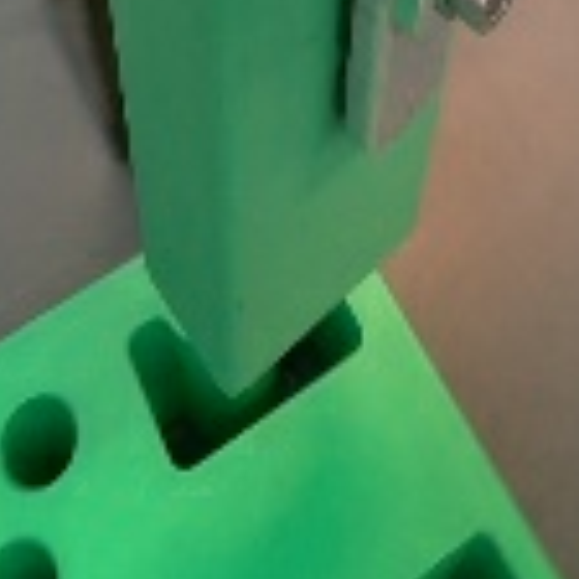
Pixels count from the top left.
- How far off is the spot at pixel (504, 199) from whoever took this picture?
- 320 mm.
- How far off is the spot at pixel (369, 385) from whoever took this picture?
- 232 mm.
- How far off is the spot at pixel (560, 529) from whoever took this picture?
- 265 mm.
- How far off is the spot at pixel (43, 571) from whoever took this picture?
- 229 mm.
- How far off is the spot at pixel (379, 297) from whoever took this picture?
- 244 mm.
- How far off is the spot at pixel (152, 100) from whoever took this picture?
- 148 mm.
